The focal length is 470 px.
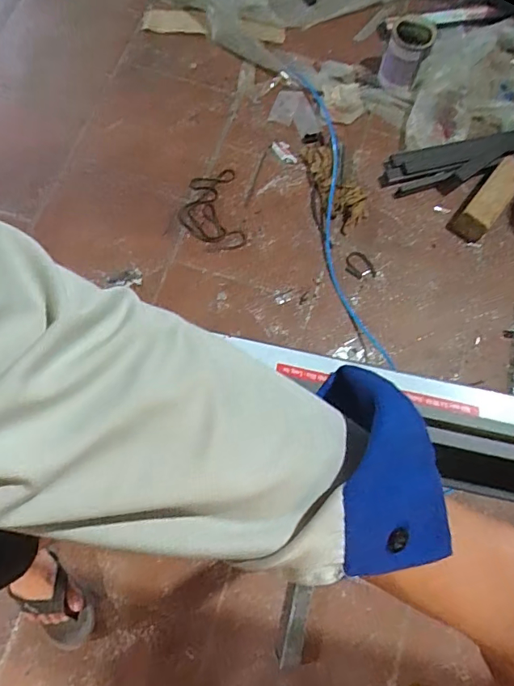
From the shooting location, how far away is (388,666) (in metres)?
1.020

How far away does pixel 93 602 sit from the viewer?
1049 millimetres

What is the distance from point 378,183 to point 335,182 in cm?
12.4

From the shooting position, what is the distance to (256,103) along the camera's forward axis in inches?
54.43

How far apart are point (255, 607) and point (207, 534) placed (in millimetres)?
979

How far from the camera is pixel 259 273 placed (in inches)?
50.79

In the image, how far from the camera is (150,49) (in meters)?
1.429

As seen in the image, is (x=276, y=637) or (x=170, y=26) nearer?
(x=276, y=637)

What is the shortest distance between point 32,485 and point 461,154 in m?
1.402

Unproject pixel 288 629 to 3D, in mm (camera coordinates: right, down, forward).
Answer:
(66, 608, 1004)

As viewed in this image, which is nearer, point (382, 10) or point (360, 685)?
point (360, 685)

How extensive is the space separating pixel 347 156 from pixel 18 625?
1405mm

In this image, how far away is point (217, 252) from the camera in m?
1.311

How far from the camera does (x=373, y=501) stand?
213mm

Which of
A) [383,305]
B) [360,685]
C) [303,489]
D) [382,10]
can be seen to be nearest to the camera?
[303,489]

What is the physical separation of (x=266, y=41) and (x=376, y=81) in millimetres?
354

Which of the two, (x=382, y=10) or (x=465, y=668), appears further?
(x=382, y=10)

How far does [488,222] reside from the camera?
4.034 feet

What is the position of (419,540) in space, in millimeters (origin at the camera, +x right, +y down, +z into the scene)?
(77, 93, 222)

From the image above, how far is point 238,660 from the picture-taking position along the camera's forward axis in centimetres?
102.8

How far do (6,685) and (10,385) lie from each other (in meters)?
1.200

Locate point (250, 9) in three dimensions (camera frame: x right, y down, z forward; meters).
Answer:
(-0.017, -0.953, 1.354)

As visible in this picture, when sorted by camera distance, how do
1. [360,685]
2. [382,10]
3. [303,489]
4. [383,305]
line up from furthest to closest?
[382,10] > [383,305] > [360,685] > [303,489]
